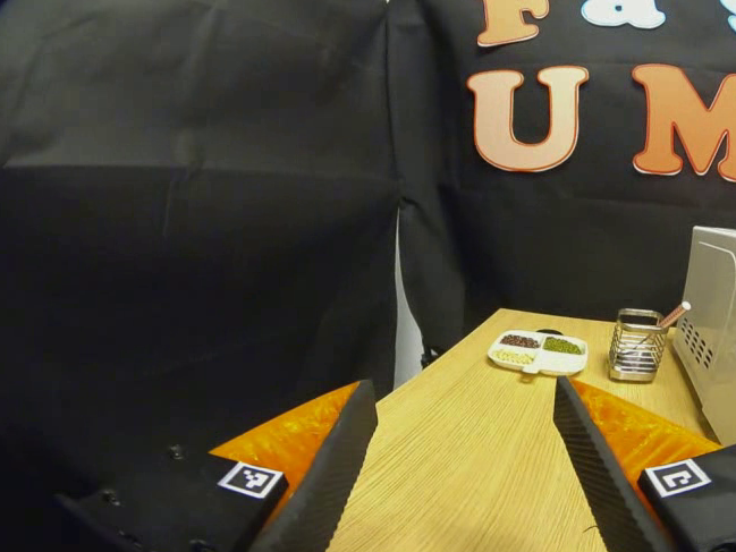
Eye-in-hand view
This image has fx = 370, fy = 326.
greater camera distance (the surface at (x=603, y=332), the surface at (x=327, y=173)) = the surface at (x=327, y=173)
the surface at (x=447, y=424) depth estimate = 357mm
closest between the surface at (x=434, y=163) and the surface at (x=265, y=273) = the surface at (x=265, y=273)
the surface at (x=603, y=332) / the surface at (x=327, y=173) distance = 698mm
the surface at (x=399, y=16) range from camera = 865mm
distance camera to the surface at (x=314, y=19) = 670mm
